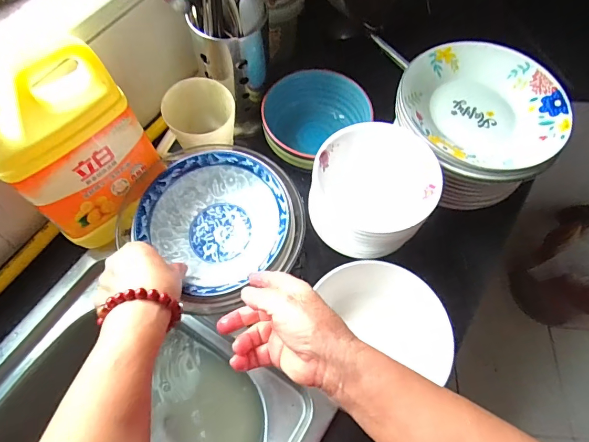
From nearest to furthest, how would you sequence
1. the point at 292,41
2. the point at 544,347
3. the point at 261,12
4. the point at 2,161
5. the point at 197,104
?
the point at 2,161 < the point at 261,12 < the point at 197,104 < the point at 292,41 < the point at 544,347

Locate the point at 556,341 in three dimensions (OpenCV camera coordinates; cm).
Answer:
(76.3, 35.2, 114.8)

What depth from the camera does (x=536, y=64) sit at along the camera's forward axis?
0.493 meters

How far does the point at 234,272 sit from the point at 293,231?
3.32 inches

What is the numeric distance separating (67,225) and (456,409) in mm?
429

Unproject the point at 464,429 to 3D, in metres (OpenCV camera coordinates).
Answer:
(0.119, 0.146, 0.276)

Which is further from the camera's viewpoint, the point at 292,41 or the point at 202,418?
the point at 292,41

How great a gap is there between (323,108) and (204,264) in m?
0.283

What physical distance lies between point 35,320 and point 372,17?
655 mm

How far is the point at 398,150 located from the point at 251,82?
0.223 m

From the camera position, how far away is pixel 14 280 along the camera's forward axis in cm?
48.2

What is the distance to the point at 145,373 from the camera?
0.294 meters

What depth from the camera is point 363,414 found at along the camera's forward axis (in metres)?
0.296

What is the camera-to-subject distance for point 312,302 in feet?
1.042

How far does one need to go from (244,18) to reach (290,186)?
200 millimetres

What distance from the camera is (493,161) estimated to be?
436mm

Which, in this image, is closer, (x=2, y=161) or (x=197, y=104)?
(x=2, y=161)

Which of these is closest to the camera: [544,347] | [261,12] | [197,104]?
[261,12]

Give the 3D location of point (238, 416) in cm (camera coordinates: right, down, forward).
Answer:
(-7.8, 27.1, 54.6)

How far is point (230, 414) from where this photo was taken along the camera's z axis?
1.794 ft

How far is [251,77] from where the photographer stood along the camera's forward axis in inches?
20.71

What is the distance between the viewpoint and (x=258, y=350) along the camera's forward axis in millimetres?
361

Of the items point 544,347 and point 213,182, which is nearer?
point 213,182
